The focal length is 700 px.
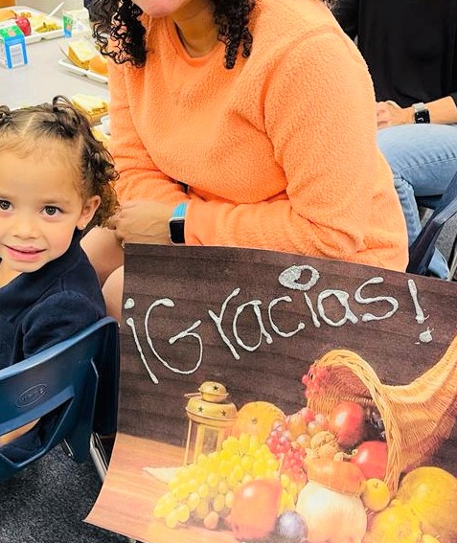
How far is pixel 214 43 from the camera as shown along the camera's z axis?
3.47 feet

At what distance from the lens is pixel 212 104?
41.7 inches

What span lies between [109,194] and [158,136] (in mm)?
130

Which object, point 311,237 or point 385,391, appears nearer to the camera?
point 385,391

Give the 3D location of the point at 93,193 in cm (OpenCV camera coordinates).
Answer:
(-21, -12, 110)

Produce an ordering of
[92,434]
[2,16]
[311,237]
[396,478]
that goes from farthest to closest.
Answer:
1. [2,16]
2. [92,434]
3. [311,237]
4. [396,478]

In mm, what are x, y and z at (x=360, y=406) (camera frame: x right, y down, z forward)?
(154, 157, 840)

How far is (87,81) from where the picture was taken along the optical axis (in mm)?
1825

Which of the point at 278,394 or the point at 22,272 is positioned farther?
the point at 22,272

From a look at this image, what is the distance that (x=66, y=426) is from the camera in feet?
3.56

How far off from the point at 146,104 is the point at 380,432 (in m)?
0.65

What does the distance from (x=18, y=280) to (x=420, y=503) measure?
2.13 ft

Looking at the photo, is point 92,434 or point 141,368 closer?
point 141,368

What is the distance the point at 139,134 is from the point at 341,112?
1.44 ft

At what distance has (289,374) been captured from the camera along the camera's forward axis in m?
0.87

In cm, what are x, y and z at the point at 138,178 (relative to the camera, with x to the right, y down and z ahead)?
(-16, -17, 126)

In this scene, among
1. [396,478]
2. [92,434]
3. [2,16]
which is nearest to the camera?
[396,478]

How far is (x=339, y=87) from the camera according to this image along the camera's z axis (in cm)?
93

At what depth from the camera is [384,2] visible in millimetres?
1863

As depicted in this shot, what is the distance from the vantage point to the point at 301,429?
0.86 metres

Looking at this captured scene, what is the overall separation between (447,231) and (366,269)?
1.89 metres

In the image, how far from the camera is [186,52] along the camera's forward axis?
1.10m

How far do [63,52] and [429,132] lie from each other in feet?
3.46
